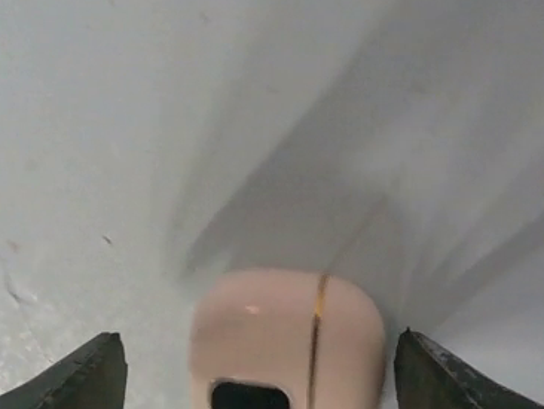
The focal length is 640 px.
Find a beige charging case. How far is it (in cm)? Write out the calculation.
Pixel: (286, 365)
Edges: (190, 367), (381, 389)
Size in the image = √((381 − 190)² + (389 − 367)²) = 192 px
Actual size ≈ 4.3 cm
Distance = focal length × actual size / size in the image = 640 × 4.3 / 192 = 14.3 cm
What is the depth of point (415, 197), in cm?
14.0
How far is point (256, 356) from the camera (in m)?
0.14
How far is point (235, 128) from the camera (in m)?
0.14
